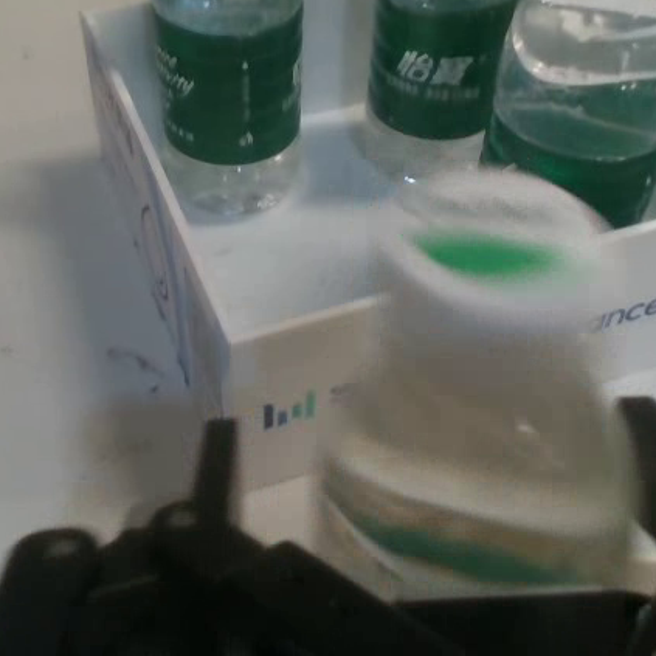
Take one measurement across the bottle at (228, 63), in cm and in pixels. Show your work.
Actual span ~ 5.7 cm
Opposite edges: (157, 63), (300, 63)
Apparent span = 300 - 157 = 143 px
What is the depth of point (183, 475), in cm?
32.6
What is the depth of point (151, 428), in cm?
34.0
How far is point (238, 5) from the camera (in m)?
0.34
